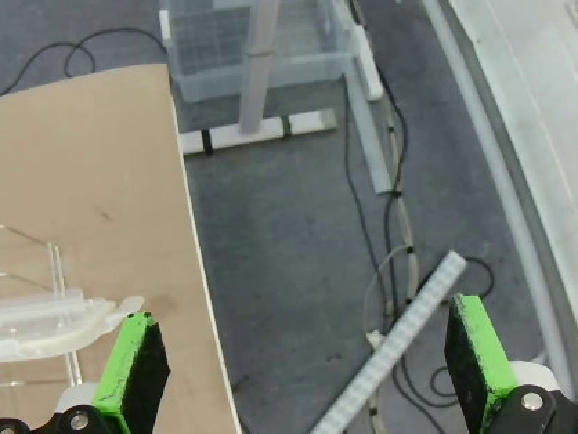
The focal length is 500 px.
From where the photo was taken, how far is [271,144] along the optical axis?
4.886 ft

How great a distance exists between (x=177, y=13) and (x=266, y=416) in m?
1.263

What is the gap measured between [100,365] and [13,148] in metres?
0.229

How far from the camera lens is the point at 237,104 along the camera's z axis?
4.949ft

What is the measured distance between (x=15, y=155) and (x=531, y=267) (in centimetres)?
139.1

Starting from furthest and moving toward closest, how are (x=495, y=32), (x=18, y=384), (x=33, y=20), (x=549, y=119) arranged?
(x=33, y=20) → (x=495, y=32) → (x=549, y=119) → (x=18, y=384)

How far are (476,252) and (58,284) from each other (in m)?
1.319

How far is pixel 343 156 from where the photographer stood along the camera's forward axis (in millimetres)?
1513

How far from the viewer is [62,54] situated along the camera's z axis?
4.838 ft

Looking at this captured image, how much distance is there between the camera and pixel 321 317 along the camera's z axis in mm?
1343

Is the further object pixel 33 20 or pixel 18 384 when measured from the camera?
pixel 33 20

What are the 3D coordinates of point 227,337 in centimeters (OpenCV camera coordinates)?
(-16.5, 31.9, 129.8)

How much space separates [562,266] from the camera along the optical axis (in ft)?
4.211

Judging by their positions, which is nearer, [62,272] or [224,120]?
[62,272]

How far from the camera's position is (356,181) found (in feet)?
4.888

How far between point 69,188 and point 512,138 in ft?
4.371

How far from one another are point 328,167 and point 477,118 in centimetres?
52.6

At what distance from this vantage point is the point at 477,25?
1466 millimetres

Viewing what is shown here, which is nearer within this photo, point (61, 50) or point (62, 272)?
point (62, 272)

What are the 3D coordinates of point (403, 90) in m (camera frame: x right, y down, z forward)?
(0.382, -0.427, 1.628)

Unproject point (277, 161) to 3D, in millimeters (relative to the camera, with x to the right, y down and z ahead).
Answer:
(-35, -165, 1473)

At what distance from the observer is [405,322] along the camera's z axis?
1352 millimetres

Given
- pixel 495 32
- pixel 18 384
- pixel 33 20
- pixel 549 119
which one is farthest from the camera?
pixel 33 20
